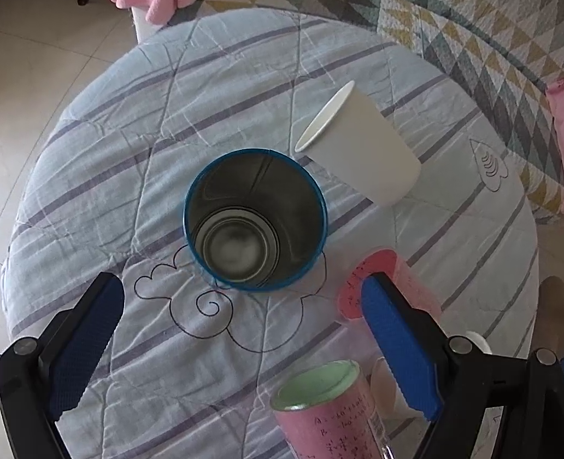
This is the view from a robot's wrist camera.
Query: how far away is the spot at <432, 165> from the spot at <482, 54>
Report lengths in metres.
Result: 1.017 m
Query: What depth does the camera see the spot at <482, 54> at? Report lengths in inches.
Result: 37.1 in
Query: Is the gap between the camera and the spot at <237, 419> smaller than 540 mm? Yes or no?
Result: yes
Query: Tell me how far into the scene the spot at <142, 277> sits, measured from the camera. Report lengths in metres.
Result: 0.226 m
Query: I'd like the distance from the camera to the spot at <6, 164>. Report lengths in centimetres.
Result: 80.4 cm
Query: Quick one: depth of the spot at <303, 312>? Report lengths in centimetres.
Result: 25.3 cm
